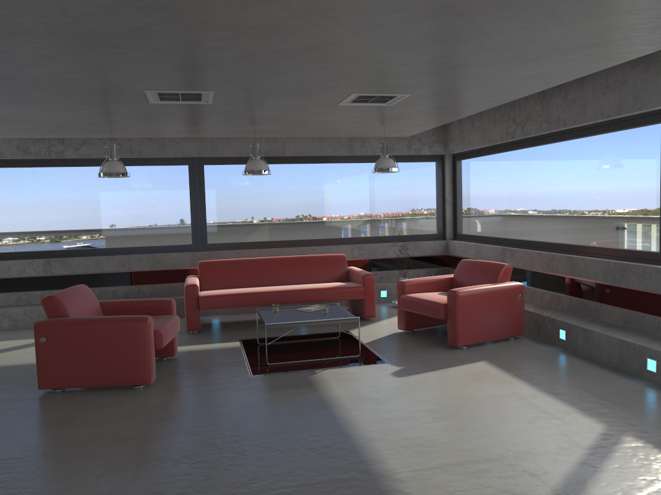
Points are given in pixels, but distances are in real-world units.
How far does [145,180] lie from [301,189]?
2.48m

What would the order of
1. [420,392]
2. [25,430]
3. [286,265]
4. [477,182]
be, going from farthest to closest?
1. [477,182]
2. [286,265]
3. [420,392]
4. [25,430]

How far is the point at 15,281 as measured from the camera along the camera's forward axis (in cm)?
849

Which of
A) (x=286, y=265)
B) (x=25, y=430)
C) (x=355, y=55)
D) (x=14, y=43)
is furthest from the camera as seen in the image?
(x=286, y=265)

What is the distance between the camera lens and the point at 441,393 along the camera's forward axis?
492 centimetres

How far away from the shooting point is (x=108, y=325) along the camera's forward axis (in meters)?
5.20

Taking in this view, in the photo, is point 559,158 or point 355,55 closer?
point 355,55

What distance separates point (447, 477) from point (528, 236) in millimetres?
5128

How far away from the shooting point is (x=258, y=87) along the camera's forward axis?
4789mm

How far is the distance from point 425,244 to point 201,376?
5.34m

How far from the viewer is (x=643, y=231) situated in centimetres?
583

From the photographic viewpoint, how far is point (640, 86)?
18.2 ft

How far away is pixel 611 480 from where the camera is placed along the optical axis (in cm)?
332

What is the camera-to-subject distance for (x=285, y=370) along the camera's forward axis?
5761 mm

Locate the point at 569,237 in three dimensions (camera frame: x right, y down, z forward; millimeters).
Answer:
(2919, -122, 7005)

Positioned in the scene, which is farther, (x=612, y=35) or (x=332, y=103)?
(x=332, y=103)

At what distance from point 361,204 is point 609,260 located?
4456mm

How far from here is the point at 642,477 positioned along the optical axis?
3.34 m

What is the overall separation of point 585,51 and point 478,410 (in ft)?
9.01

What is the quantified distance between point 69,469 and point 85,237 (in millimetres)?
5763

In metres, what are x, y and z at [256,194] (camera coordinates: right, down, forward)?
(-1.21, -0.86, 9.35)

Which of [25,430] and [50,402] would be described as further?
[50,402]

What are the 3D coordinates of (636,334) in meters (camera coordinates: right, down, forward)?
(2.97, 0.85, 5.55)
